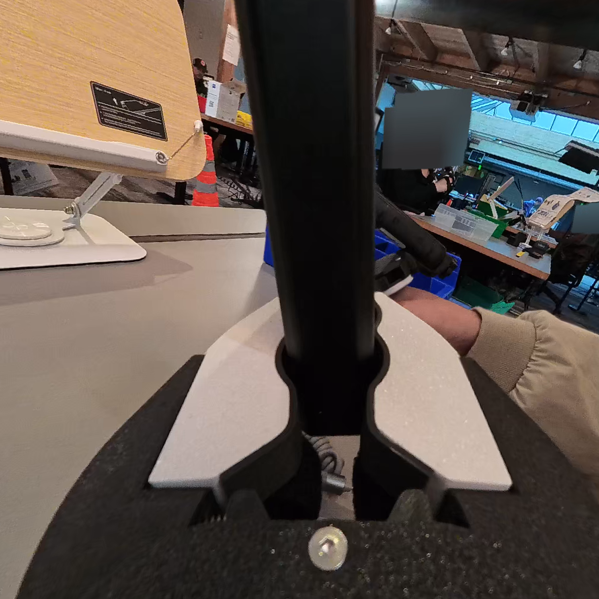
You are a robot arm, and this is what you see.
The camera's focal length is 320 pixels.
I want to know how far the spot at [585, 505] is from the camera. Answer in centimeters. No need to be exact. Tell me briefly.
The spot at [585, 505] sits 5 centimeters from the camera.
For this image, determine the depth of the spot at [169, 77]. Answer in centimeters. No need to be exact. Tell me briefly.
The depth of the spot at [169, 77] is 42 centimeters.
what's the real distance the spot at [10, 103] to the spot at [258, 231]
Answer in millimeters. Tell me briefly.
Straight-line distance, the spot at [10, 103] to the spot at [258, 231]: 429 millimeters.
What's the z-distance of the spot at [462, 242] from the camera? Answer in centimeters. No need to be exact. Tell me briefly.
The spot at [462, 242] sits 155 centimeters from the camera.
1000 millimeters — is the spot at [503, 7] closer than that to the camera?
no
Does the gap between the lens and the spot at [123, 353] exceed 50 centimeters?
no
